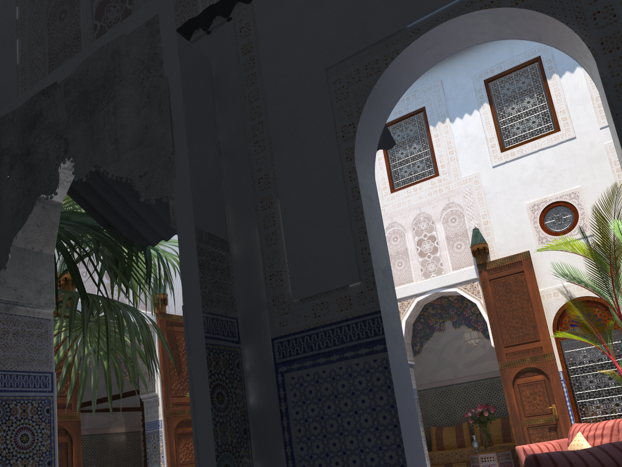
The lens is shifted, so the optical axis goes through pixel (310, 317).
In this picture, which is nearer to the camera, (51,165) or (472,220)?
(51,165)

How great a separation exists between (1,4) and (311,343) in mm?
2980

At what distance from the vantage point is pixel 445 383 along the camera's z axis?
8476 millimetres

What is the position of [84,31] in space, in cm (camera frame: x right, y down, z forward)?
(-114, -143, 266)

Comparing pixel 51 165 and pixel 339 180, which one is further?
pixel 51 165

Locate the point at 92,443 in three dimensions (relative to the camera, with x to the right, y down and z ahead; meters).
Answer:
(-3.41, 1.96, 8.29)

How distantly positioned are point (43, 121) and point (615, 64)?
2.08 m

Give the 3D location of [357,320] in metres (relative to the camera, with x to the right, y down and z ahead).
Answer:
(0.15, 0.01, 1.68)

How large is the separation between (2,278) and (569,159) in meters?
5.63

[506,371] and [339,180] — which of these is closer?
[339,180]

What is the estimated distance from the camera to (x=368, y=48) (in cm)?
179

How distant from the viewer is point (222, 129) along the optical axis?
82.8 inches

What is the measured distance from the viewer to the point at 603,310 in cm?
544

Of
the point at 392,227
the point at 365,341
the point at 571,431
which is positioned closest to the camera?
the point at 365,341

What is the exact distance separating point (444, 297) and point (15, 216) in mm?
5208

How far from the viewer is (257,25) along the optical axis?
2053mm

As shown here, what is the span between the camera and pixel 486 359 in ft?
26.9

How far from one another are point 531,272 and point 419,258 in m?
1.32

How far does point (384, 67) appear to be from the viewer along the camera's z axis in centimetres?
174

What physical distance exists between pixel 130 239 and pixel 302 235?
1.79 meters

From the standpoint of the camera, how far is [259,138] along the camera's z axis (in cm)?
198

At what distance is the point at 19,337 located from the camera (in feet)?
7.69

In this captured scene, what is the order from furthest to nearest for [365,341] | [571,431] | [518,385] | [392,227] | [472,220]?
[392,227]
[472,220]
[518,385]
[571,431]
[365,341]
